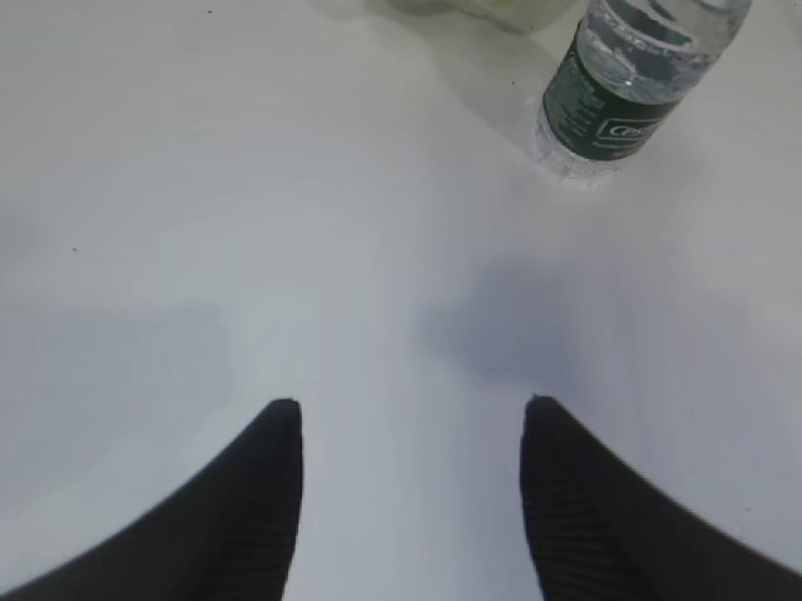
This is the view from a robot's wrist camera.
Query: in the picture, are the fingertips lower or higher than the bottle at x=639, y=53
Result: lower
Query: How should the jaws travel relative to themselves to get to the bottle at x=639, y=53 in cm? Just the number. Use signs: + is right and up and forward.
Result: (9.3, 6.8, 16.7)
